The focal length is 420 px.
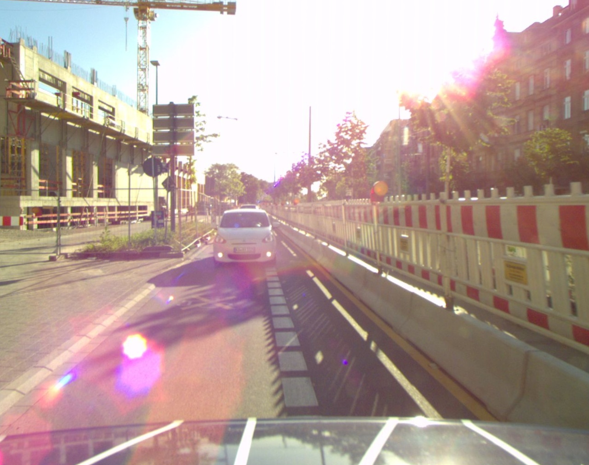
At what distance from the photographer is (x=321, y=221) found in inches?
433

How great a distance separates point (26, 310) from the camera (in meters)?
6.38

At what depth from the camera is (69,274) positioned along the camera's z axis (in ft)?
31.5

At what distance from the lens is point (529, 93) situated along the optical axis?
154 feet

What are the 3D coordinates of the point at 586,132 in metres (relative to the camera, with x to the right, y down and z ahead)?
(25.53, -8.95, 39.53)

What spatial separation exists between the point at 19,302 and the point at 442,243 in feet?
22.2

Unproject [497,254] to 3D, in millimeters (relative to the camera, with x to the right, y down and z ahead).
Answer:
(1455, 154, 3248)

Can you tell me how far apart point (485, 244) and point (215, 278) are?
7316 mm

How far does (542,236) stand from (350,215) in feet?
16.3

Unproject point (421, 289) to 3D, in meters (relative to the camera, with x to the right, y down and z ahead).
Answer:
(2.35, 1.08, 8.37)

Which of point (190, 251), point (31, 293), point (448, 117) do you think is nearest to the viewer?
point (31, 293)

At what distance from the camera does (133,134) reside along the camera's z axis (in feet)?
131

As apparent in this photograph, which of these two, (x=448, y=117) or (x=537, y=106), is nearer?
(x=448, y=117)

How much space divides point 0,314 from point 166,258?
231 inches

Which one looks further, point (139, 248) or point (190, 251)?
point (190, 251)

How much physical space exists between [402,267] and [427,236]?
2.57ft

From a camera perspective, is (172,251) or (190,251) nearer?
(172,251)

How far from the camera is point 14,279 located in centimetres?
872

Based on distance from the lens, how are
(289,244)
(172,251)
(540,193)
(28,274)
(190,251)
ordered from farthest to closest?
(540,193), (289,244), (190,251), (172,251), (28,274)

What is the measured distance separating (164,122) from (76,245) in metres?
6.19

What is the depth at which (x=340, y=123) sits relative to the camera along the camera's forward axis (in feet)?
67.7

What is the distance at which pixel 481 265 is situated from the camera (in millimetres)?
3470

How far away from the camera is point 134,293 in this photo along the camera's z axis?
7.96 metres
